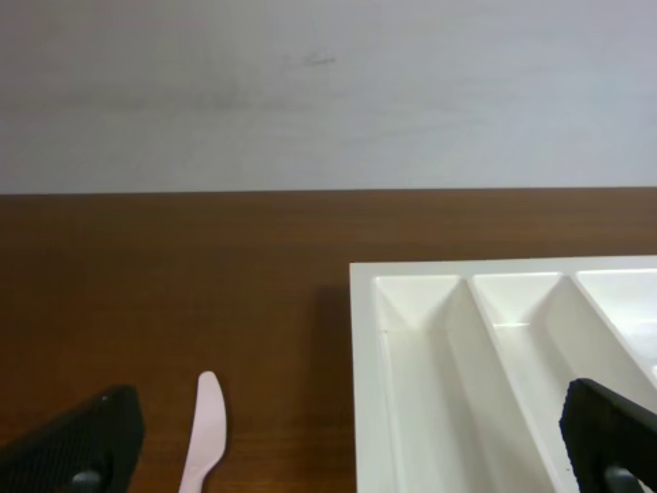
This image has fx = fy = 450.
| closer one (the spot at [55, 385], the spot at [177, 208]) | spot at [55, 385] |
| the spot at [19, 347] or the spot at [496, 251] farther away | spot at [496, 251] |
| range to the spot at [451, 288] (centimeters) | 35.3 |
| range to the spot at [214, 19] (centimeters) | 52.6 |
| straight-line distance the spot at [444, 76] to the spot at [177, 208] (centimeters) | 37.9 |
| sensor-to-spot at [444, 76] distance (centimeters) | 53.9 |
